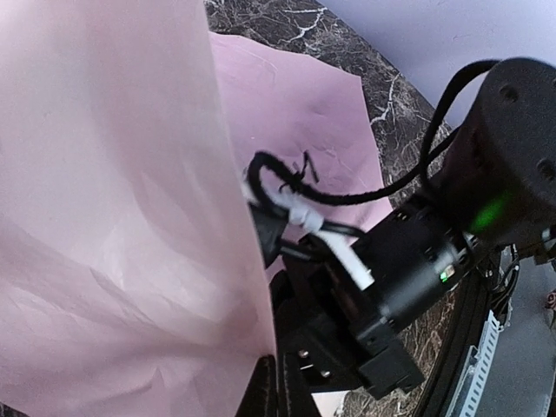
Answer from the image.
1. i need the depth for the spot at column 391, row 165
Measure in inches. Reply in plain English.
In this image, the depth of the spot at column 391, row 165 is roughly 13.3 inches.
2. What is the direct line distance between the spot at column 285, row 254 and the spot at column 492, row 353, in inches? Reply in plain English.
Between the spot at column 285, row 254 and the spot at column 492, row 353, the distance is 15.5 inches.
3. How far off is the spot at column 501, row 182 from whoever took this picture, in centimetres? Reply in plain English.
From where the picture was taken, the spot at column 501, row 182 is about 7.6 centimetres away.
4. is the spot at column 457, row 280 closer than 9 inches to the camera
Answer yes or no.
Yes.
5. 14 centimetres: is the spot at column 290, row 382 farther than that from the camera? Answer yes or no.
No.
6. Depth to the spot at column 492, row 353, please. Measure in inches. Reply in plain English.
The range from the camera to the spot at column 492, row 353 is 12.0 inches.
